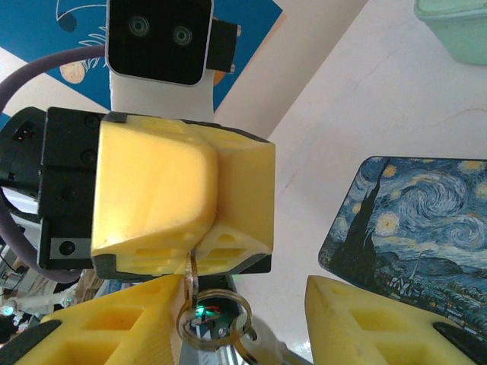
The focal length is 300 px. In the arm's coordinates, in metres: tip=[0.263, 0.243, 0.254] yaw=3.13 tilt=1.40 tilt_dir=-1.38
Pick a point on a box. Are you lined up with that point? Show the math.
Box: at (463, 32)
Spot straight below the gripper: (246, 289)
Error right in the image ≈ 0.147 m
Error up in the image ≈ 0.294 m
Image right, in the arm's axes = (cos(yaw), sin(yaw)) = (cos(3.13), sin(3.13)) = (-1.000, 0.012)
Image up, in the arm's axes = (-sin(yaw), cos(yaw)) = (-0.012, -1.000)
Move = error right * image right + error up * image up = 0.147 * (-1.000, 0.012) + 0.294 * (-0.012, -1.000) = (-0.151, -0.292) m
Goal = tip + move = (0.263, 0.243) + (-0.151, -0.292) = (0.112, -0.049) m
Length of the move = sqrt((-0.151)^2 + (-0.292)^2) = 0.329 m
Lined up (within 0.02 m)? 0.329 >= 0.02, so no
